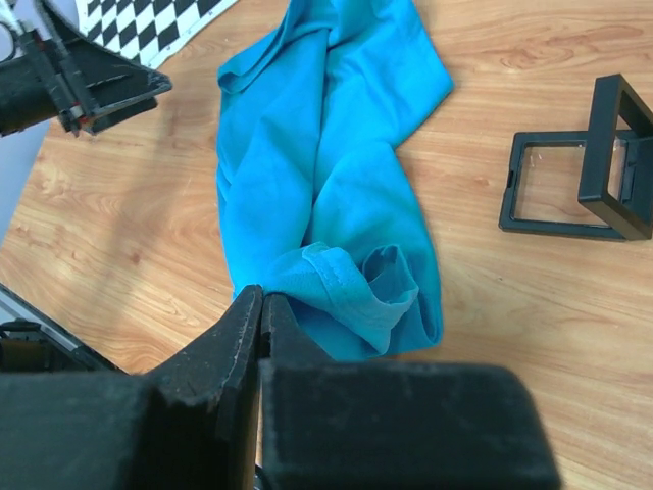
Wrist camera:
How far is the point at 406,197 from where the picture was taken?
Estimated at 339 mm.

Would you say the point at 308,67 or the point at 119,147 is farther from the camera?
That would be the point at 119,147.

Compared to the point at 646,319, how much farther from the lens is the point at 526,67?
The gap is 69 mm.

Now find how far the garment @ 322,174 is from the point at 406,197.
I'd say 78 mm.

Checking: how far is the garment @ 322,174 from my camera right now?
377 mm from the camera.

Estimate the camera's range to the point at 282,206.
331 mm, roughly.

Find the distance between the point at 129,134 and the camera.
556 mm or so.

